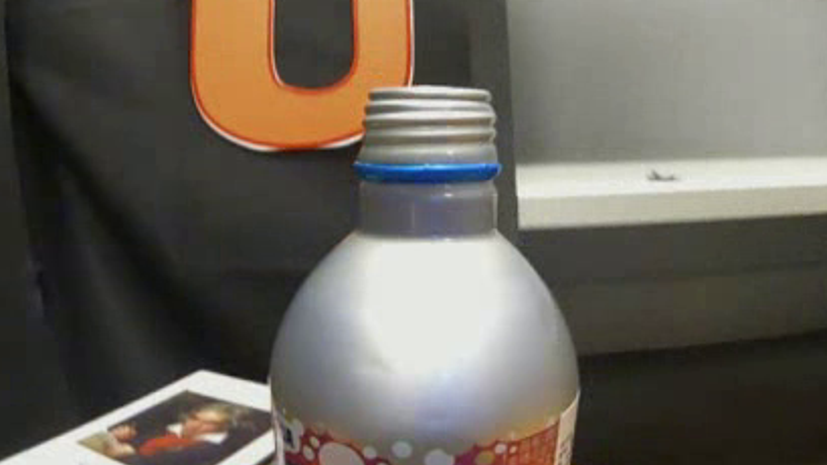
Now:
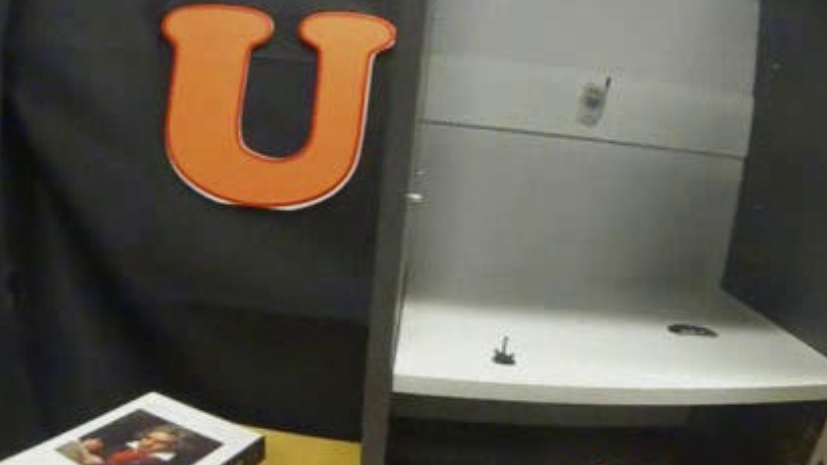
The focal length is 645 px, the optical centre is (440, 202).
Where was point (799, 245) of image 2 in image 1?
out of view
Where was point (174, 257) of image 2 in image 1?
[219, 221]
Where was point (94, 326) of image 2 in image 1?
[132, 310]
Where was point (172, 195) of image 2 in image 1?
[206, 151]
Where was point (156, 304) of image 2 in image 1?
[199, 277]
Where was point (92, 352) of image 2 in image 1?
[132, 339]
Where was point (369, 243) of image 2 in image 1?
hidden
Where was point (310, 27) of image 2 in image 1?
out of view
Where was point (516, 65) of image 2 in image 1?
out of view
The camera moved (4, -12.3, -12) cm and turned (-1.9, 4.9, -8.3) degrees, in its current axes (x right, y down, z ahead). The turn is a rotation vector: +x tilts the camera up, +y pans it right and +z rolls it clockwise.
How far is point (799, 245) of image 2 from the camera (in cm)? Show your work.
In image 1: out of view, so can't triangulate
Depth by eye ≈ 50.9 cm
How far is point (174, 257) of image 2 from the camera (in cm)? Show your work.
In image 1: (219, 221)
Lens distortion: too large to triangulate
Depth by eye ≈ 80.5 cm
